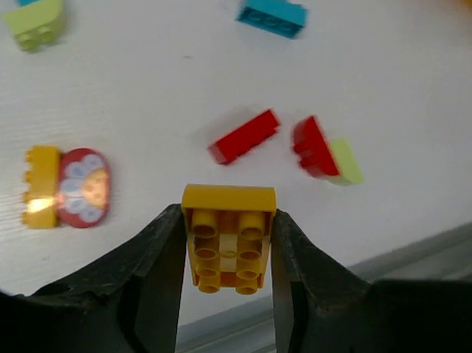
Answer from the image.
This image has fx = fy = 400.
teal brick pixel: (271, 11)
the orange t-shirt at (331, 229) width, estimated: no orange t-shirt in this image
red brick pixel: (245, 136)
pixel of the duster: not in the image
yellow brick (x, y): (227, 235)
